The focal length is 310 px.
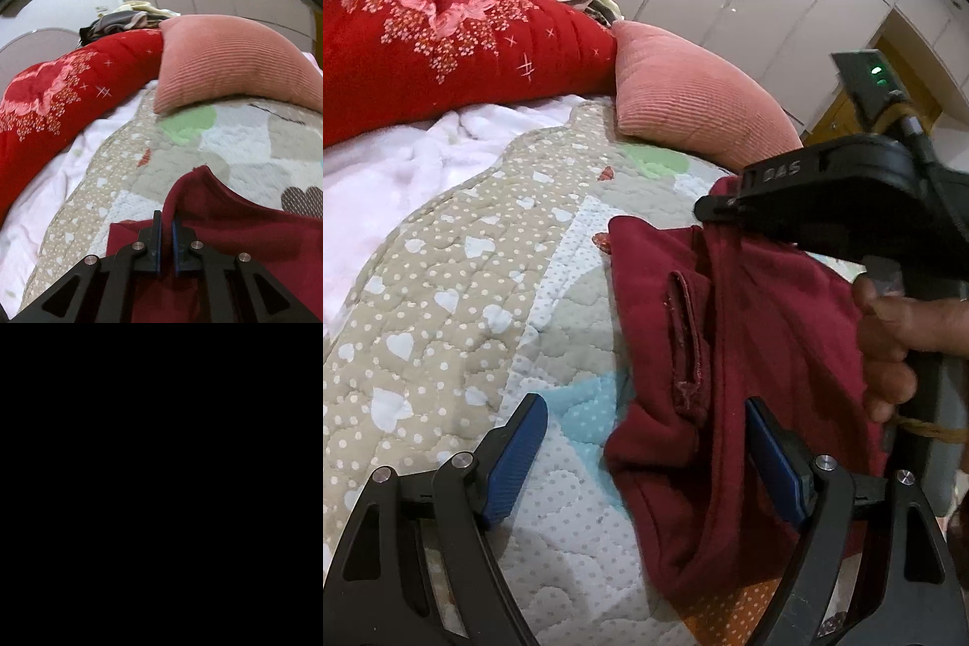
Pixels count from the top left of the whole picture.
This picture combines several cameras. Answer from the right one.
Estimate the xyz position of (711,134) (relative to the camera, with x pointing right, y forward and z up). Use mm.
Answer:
(84, 339, 245)

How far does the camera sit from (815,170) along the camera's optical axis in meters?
0.09

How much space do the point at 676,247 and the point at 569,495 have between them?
0.15 m

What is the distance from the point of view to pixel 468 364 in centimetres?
11.2

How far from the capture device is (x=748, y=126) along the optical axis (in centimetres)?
34.6

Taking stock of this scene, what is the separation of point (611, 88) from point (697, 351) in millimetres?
584

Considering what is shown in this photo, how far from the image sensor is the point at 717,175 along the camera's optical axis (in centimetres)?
36.2

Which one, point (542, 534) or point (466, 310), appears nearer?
point (542, 534)

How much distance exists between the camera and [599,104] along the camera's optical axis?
376 mm

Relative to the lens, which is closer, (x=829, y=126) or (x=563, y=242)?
(x=563, y=242)

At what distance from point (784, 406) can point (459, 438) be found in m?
0.16

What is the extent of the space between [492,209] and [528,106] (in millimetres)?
275

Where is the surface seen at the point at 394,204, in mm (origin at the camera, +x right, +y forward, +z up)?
(-164, 139, 78)

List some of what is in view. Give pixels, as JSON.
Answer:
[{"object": "maroon garment", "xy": [747, 348]}, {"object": "fluffy white blanket", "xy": [324, 224]}]

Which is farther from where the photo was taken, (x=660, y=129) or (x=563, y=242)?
(x=660, y=129)

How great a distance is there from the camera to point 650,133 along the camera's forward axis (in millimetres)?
312

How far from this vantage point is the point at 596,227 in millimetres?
207

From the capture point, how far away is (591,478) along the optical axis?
4.25 inches
